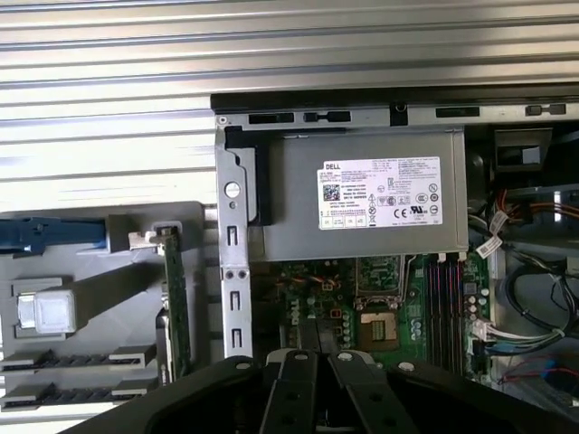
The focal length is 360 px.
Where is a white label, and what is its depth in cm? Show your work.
Position in the image: (384, 192)
Edges: (319, 195), (441, 190)
Apparent size = √((441 - 319)² + (195 - 190)²) = 122 px
Real size ≈ 7.7 cm
Distance = focal length · real size / apparent size = 360 · 7.7 / 122 = 22.7 cm
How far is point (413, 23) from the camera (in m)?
0.369
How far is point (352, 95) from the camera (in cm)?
21.0
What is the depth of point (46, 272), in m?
0.371
